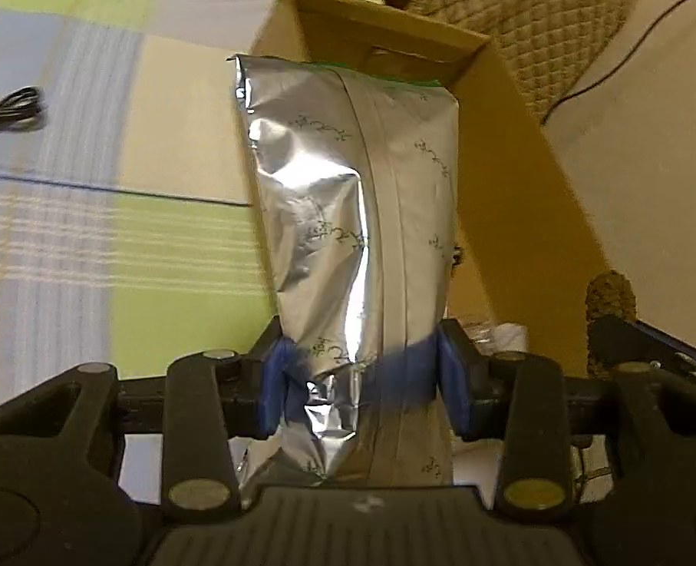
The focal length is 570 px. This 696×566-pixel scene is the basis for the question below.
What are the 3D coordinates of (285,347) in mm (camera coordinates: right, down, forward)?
(-14, 15, 133)

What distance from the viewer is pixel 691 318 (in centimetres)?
77.7

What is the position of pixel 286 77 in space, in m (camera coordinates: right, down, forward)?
(-0.016, -0.052, 0.139)

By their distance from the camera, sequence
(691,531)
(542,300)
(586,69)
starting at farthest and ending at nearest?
1. (586,69)
2. (542,300)
3. (691,531)

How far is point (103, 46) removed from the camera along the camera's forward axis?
1.430ft

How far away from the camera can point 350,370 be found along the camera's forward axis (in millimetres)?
134

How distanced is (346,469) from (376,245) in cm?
5.6

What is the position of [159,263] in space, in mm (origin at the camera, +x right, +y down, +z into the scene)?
(-131, -11, 385)

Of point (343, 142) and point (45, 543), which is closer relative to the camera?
point (45, 543)

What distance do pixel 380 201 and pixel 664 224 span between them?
84.7 centimetres

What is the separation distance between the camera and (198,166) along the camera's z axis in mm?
436

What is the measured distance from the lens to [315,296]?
0.440 feet

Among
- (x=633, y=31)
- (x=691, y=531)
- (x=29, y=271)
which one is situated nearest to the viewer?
(x=691, y=531)

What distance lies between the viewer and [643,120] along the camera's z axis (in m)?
0.845

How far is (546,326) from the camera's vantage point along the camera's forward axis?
1.477ft

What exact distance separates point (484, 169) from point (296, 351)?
41.7 cm

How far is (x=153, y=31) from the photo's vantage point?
470mm

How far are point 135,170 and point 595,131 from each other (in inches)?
32.57

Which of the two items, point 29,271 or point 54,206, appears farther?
point 54,206

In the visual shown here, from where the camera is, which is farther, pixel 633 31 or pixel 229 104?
pixel 633 31

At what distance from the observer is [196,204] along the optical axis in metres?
0.419

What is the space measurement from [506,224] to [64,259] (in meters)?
0.358
